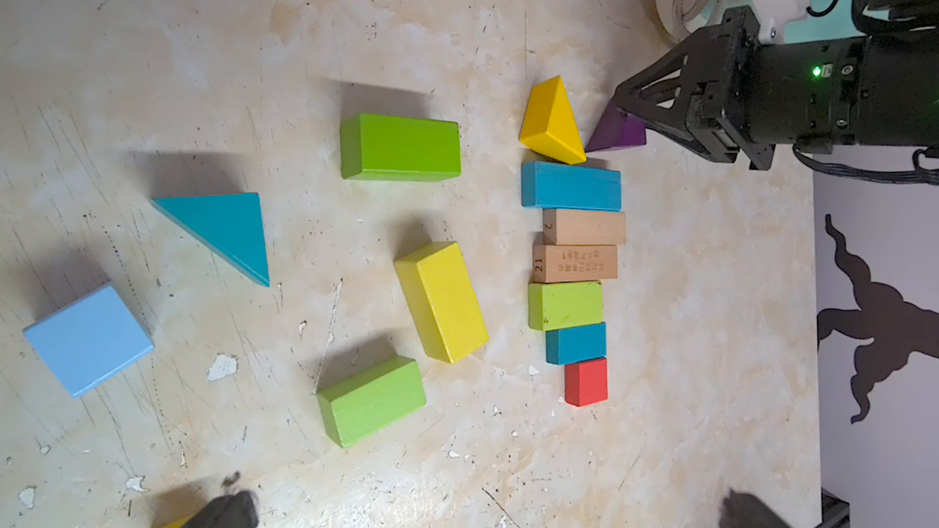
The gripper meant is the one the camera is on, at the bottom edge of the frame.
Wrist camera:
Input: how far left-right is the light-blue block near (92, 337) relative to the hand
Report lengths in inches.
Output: Around 5.7 inches to the left.
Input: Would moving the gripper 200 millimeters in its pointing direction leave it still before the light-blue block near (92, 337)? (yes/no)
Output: No
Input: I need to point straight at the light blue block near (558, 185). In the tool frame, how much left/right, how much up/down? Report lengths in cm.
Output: It's 5.8 centimeters to the right and 3.6 centimeters down.
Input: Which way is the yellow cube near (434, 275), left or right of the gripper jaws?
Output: I'm going with left.
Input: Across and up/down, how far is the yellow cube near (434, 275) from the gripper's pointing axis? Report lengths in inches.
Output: In the end effector's frame, pointing the fingers straight at the yellow cube near (434, 275) calls for a shift of 0.9 inches to the left and 2.0 inches down.
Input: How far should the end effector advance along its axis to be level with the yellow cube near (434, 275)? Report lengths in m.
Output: The yellow cube near (434, 275): 0.176 meters.
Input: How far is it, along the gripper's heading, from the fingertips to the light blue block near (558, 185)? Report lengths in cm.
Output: Approx. 26.8 centimeters.
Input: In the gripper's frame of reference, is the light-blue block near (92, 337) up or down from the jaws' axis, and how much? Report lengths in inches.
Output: Go 1.0 inches down.
